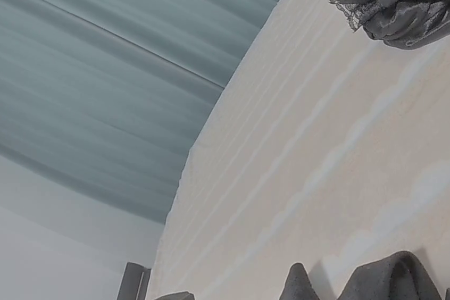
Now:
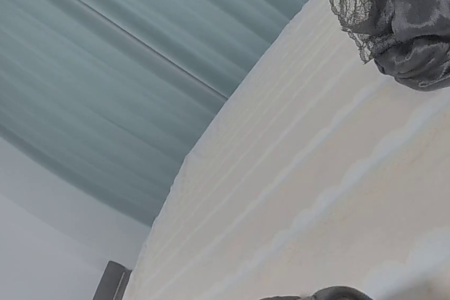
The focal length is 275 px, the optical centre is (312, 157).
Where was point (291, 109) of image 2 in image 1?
[290, 85]
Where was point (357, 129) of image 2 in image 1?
[354, 92]
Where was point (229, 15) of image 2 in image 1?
[216, 5]
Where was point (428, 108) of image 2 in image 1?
[416, 64]
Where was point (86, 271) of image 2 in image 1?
[106, 275]
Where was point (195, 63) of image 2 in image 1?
[188, 57]
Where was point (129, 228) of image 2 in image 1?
[143, 228]
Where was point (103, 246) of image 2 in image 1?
[120, 248]
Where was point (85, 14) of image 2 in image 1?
[73, 23]
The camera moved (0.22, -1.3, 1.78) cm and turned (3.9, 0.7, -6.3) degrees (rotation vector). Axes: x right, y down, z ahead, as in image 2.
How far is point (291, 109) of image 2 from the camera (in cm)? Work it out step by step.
In image 1: (290, 85)
Lens distortion: small
Without the rotation = (290, 85) rotated by (-3.9, -0.7, 6.3) degrees = (294, 102)
Shift in y = 102 − 109 = -7 px, too small to triangulate
Depth by eye ≈ 37.5 cm
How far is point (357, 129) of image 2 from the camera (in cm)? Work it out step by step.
In image 1: (354, 92)
Lens distortion: small
Without the rotation = (354, 92) rotated by (-3.9, -0.7, 6.3) degrees = (356, 116)
Shift in y = 116 − 129 = -13 px
Pixels from centre = 116 − 157 = -41 px
Depth = (focal length × move down − pixels from centre × move ahead) / shift = (275 × (-1.3) − (-41) × 1.78) / (-13) = (-357.5 − (-72.98)) / (-13) = -284.52 / (-13) = 21.9 cm
